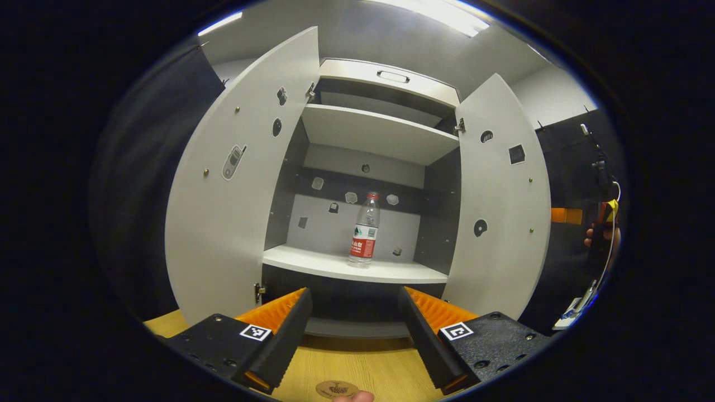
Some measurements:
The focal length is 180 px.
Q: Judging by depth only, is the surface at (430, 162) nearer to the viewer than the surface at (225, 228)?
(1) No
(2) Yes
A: (1) No
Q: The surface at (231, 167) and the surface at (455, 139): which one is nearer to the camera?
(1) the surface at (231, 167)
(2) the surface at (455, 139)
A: (1) the surface at (231, 167)
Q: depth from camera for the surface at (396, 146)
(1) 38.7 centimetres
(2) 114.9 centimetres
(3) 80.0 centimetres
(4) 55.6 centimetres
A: (4) 55.6 centimetres
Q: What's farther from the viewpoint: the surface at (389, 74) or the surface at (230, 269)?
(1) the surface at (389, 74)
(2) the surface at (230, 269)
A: (1) the surface at (389, 74)
